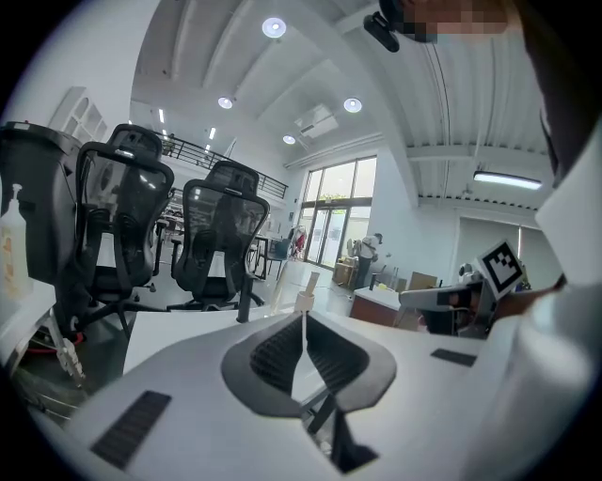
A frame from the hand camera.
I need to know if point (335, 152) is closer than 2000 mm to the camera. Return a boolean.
False
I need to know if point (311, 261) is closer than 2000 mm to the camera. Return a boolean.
False
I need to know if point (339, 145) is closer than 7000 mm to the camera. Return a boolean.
True
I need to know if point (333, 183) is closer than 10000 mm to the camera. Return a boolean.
True
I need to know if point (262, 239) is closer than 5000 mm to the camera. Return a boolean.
True
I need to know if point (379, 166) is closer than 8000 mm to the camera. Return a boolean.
True
